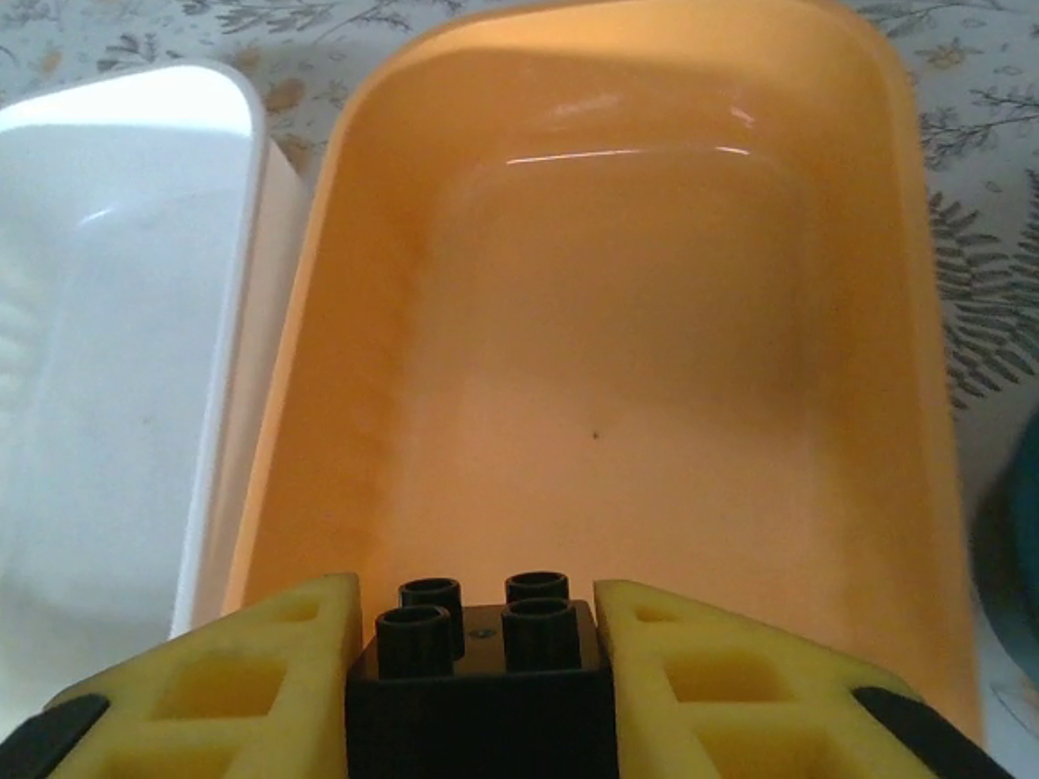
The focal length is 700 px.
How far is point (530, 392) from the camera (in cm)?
23.8
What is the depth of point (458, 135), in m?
0.25
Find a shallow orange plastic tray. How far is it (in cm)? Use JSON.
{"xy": [614, 325], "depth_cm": 23.8}
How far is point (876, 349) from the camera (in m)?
0.17
